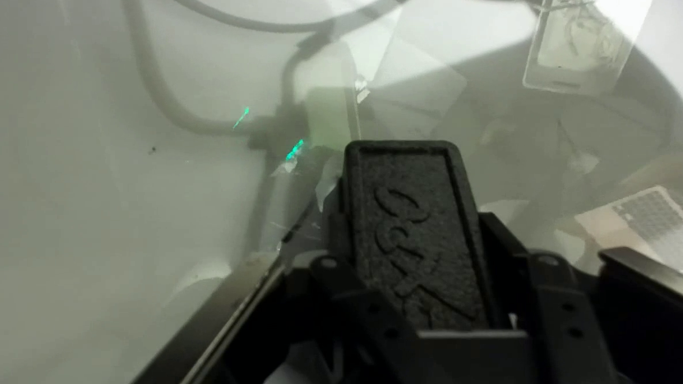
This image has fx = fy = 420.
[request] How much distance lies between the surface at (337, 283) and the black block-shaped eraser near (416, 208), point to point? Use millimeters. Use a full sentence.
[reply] The distance separating the surface at (337, 283) and the black block-shaped eraser near (416, 208) is roughly 60 millimeters.
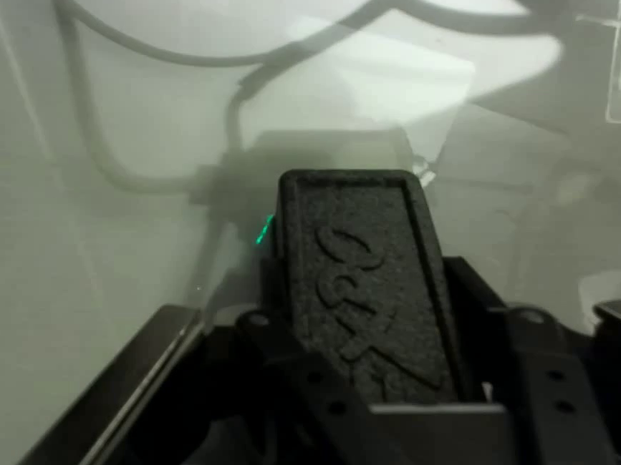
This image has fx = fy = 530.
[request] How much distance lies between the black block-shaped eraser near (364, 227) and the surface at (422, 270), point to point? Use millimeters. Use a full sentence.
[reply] The distance separating the black block-shaped eraser near (364, 227) and the surface at (422, 270) is roughly 22 millimeters.
